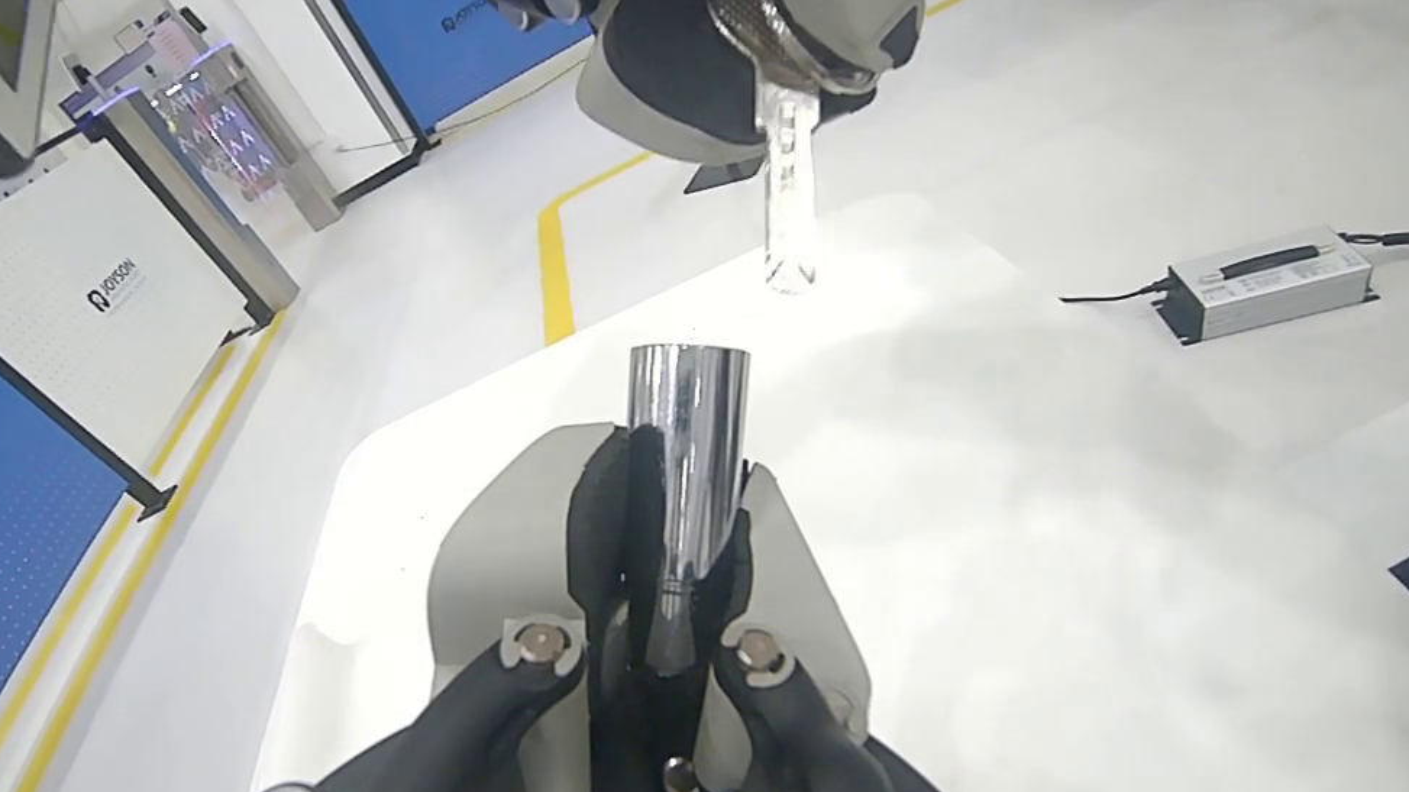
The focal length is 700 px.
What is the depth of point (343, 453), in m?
2.208
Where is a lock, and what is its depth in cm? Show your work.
Pixel: (692, 436)
Edge pixels: (675, 674), (690, 343)
Span in pixels = √((690 − 675)² + (674 − 343)²) = 331 px
Physical span ≈ 5.2 cm
Depth = focal length × physical span / span in pixels = 700 × 5.2 / 331 = 11.0 cm
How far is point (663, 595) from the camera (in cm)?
10.7
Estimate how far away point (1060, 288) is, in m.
1.353
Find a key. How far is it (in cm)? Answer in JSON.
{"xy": [785, 210], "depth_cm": 11.7}
